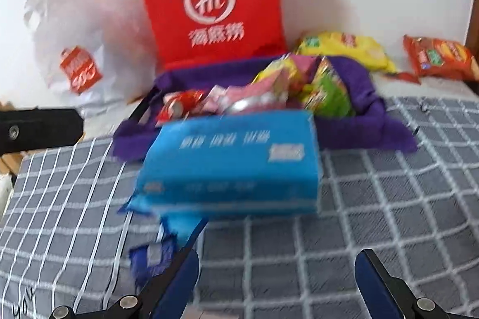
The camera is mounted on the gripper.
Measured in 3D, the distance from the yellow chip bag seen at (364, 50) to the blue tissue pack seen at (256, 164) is 35.4 centimetres.
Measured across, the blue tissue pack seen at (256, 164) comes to 9.3 centimetres.
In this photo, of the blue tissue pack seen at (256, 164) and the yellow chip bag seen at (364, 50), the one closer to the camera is the blue tissue pack.
